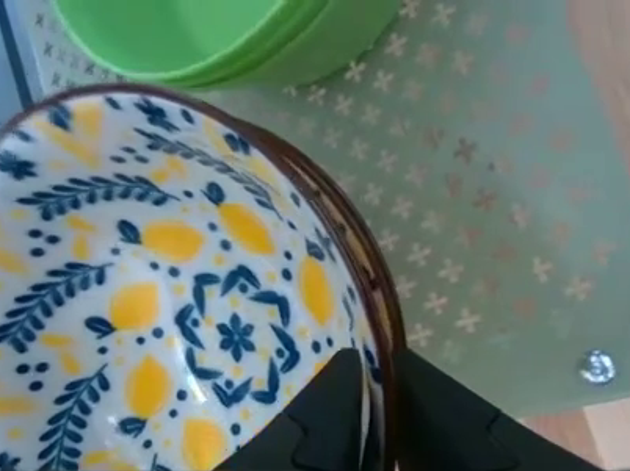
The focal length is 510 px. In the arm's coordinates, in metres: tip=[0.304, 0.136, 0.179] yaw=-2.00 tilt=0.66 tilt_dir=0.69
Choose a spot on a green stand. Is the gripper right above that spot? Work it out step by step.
Green stand: at (514, 235)
Where the gripper would land: (466, 337)
Gap right in the picture ≈ 0.014 m
Gap up in the picture ≈ 0.030 m
Picture right, in the arm's axes = (cos(yaw), sin(yaw)) = (cos(-2.00), sin(-2.00)) = (-0.416, -0.909)
Picture up, in the arm's axes = (-sin(yaw), cos(yaw)) = (0.909, -0.416)
Move = gap right × picture right + gap up × picture up = 0.014 × (-0.416, -0.909) + 0.030 × (0.909, -0.416) = (0.021, -0.025) m
Goal = tip + move = (0.304, 0.136) + (0.021, -0.025) = (0.325, 0.111) m
Length of the move = √(0.021² + (-0.025)²) = 0.033 m
Lined up (within 0.02 m)? 0.033 ≥ 0.02, so no
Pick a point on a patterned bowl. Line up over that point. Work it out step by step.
Patterned bowl: at (165, 319)
Where the gripper would land: (466, 337)
Gap right in the picture ≈ -0.072 m
Gap up in the picture ≈ 0.006 m
Picture right, in the arm's axes = (cos(yaw), sin(yaw)) = (cos(-2.00), sin(-2.00)) = (-0.416, -0.909)
Picture up, in the arm's axes = (-sin(yaw), cos(yaw)) = (0.909, -0.416)
Move = gap right × picture right + gap up × picture up = -0.072 × (-0.416, -0.909) + 0.006 × (0.909, -0.416) = (0.035, 0.063) m
Goal = tip + move = (0.304, 0.136) + (0.035, 0.063) = (0.339, 0.199) m
Length of the move = √(0.035² + 0.063²) = 0.072 m
Lined up before the move (within 0.02 m)? 0.072 ≥ 0.02, so no
